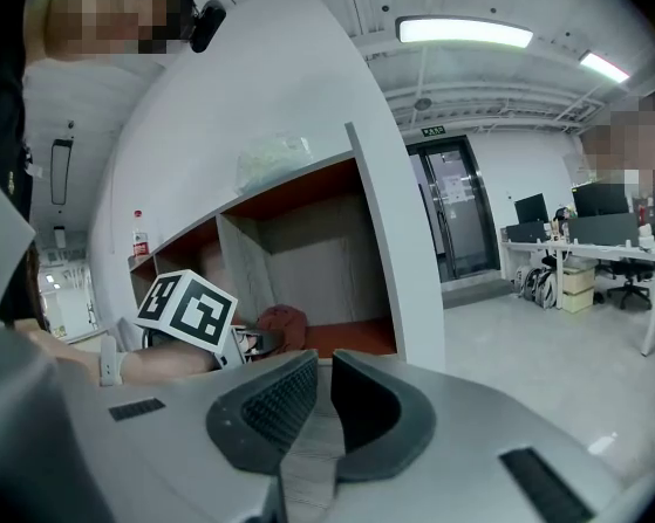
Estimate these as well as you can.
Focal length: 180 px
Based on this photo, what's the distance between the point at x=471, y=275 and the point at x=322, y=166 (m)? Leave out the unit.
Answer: 3.509
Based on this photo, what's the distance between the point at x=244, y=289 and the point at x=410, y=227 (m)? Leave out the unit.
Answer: 0.341
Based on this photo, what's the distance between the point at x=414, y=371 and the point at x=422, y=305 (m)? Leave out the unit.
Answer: 0.298
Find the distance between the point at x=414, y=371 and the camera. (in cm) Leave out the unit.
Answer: 7.2
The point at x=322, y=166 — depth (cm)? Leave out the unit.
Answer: 22.8
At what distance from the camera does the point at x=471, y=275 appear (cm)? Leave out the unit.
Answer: 262.4
